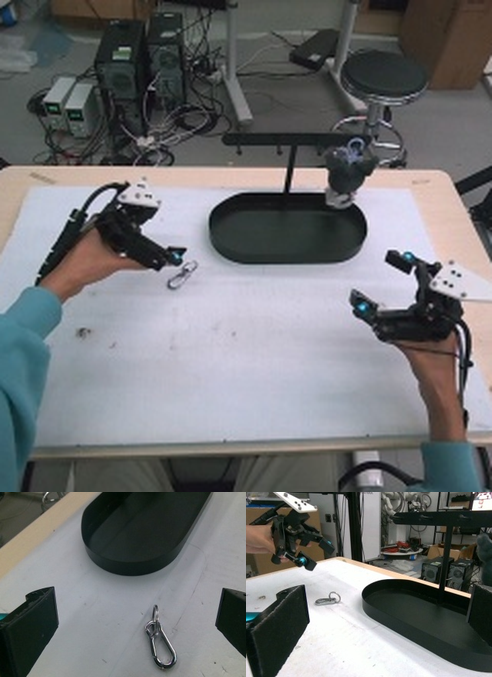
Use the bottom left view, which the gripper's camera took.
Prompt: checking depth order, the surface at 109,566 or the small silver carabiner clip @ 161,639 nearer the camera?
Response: small silver carabiner clip @ 161,639

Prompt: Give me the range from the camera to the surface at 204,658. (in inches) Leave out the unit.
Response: 7

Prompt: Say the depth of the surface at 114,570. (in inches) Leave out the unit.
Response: 9

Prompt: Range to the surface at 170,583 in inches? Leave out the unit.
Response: 8

